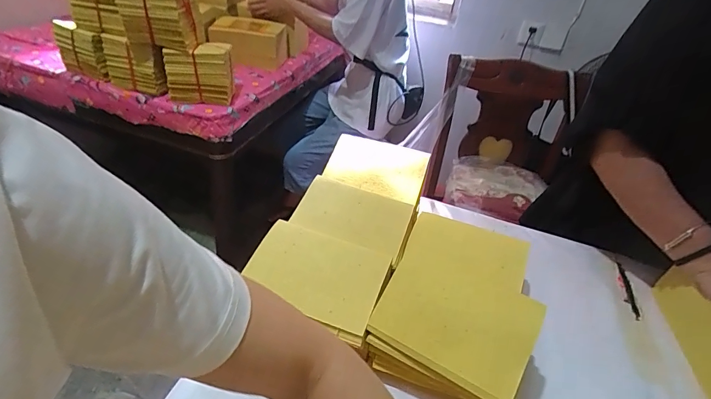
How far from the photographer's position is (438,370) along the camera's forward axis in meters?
0.416

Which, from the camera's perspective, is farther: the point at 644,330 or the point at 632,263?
the point at 632,263

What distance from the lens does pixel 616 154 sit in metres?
0.588

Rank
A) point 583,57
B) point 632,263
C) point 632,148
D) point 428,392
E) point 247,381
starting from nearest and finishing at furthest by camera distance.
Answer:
1. point 247,381
2. point 428,392
3. point 632,148
4. point 632,263
5. point 583,57

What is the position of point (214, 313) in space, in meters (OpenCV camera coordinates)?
(-0.080, 0.065, 0.228)

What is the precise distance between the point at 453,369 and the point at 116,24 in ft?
3.984

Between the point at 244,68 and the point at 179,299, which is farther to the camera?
the point at 244,68

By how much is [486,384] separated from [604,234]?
1.675 feet

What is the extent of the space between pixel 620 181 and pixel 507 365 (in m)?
0.373

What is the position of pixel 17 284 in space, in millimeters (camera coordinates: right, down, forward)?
(-126, 32, 150)

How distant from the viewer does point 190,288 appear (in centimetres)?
21.7

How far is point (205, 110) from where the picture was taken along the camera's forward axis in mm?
1145

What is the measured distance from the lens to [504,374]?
1.320ft

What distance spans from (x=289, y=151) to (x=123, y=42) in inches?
27.29

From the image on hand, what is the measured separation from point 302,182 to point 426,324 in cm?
126.3

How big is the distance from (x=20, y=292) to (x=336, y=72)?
1.873 metres

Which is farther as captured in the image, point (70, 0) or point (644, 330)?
point (70, 0)

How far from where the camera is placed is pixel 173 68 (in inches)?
43.77

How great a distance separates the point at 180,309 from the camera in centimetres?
21.1

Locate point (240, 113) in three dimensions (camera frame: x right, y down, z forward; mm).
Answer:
(-360, -267, 1245)

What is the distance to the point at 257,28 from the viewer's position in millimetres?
1424

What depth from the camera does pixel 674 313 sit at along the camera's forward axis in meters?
0.596

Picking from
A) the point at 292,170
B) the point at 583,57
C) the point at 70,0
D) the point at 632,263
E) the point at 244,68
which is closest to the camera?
the point at 632,263
